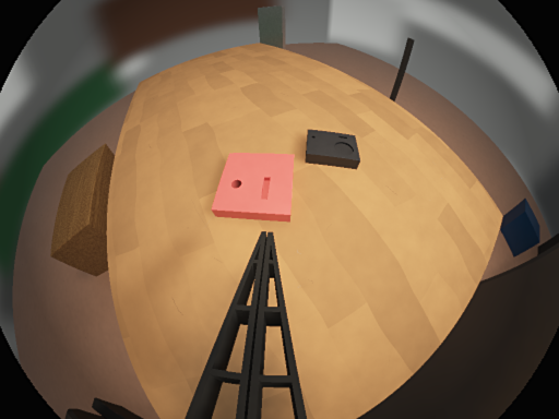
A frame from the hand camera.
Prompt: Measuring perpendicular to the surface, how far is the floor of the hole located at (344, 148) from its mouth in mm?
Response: 4

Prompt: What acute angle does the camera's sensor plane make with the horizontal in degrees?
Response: 30

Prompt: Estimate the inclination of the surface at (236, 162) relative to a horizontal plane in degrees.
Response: 0

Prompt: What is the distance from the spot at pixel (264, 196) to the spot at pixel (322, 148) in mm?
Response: 118

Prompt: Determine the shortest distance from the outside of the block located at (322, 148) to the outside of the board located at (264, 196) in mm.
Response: 18

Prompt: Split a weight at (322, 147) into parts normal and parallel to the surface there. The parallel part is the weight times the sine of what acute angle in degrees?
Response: 0

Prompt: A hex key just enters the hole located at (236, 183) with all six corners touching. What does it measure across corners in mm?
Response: 14

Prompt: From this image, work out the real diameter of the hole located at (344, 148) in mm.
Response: 32

